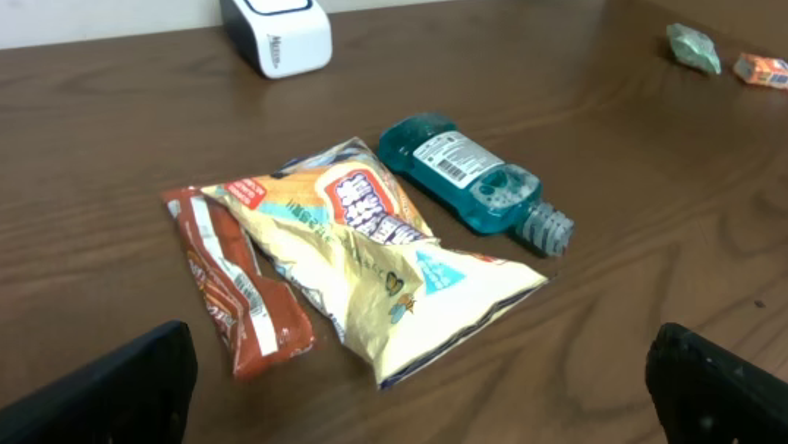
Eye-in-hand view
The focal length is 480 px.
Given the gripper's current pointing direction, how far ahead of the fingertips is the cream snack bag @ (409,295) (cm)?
12.2
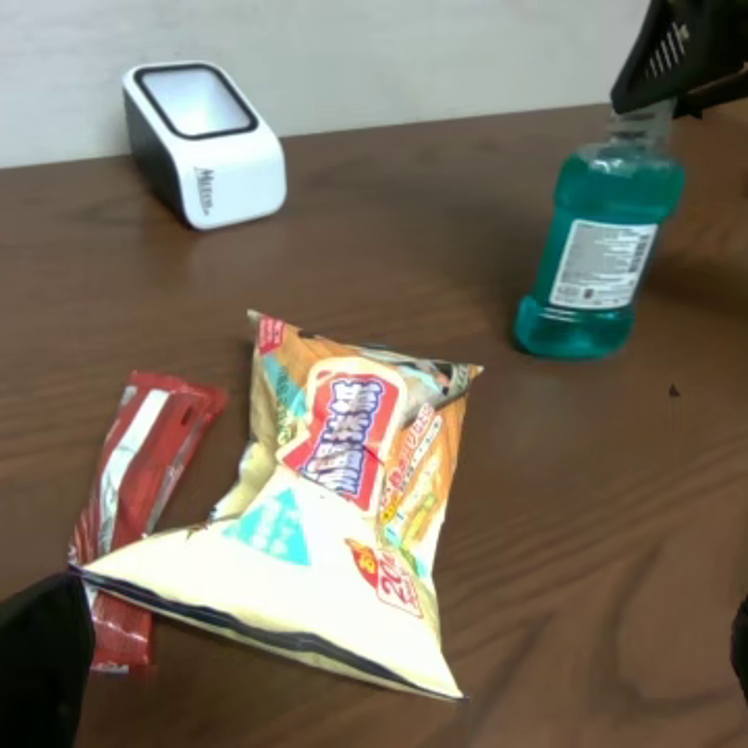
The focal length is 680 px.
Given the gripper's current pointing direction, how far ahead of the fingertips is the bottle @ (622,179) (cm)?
29.8
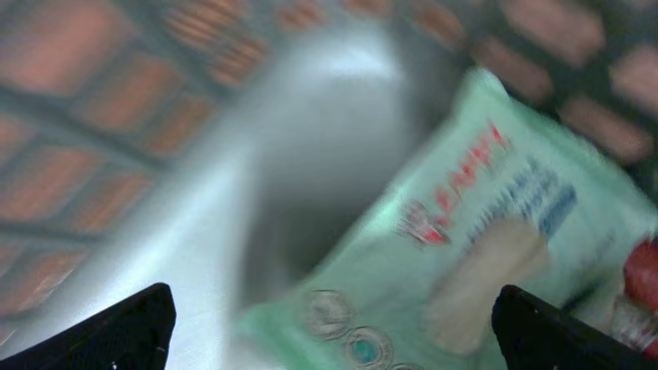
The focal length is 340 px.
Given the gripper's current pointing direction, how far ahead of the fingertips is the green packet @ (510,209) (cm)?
2.0
